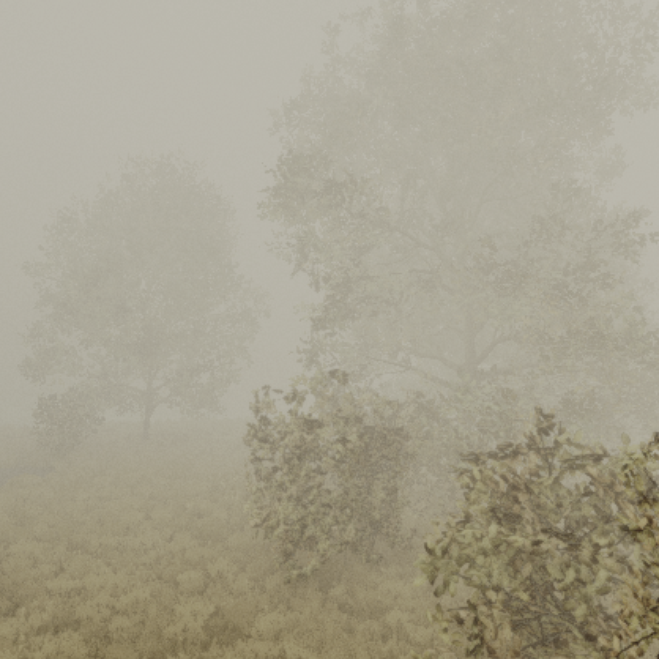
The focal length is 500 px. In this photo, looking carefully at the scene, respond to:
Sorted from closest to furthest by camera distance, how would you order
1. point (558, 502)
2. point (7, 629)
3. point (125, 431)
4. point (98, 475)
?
point (558, 502) < point (7, 629) < point (98, 475) < point (125, 431)

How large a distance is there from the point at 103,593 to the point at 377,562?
533cm

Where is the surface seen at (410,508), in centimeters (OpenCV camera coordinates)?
(229, 517, 1502)

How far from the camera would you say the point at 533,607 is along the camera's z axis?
6.28 m

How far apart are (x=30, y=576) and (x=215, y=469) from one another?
35.7ft

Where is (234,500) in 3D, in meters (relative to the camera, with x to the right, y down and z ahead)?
(-2.88, 5.08, 14.97)

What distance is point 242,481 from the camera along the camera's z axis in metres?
17.0

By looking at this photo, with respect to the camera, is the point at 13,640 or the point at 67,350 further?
the point at 67,350

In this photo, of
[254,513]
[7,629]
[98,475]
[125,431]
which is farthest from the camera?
[125,431]

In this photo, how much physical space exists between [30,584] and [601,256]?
24.8 meters

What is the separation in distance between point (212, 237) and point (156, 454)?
10.8 m

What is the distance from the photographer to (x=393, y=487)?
35.5 feet

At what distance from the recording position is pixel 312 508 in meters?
9.61

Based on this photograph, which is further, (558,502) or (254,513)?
(254,513)

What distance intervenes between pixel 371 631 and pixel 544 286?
33.6ft

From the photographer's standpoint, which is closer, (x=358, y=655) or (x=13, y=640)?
(x=358, y=655)

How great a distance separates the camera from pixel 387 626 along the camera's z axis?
28.8 ft

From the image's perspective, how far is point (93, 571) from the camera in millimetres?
10389

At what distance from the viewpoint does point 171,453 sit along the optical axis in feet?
76.8

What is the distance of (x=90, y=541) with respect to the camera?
1163cm

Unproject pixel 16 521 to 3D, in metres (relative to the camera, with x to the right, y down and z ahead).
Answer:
(-8.34, 5.09, 12.92)

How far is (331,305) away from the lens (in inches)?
621
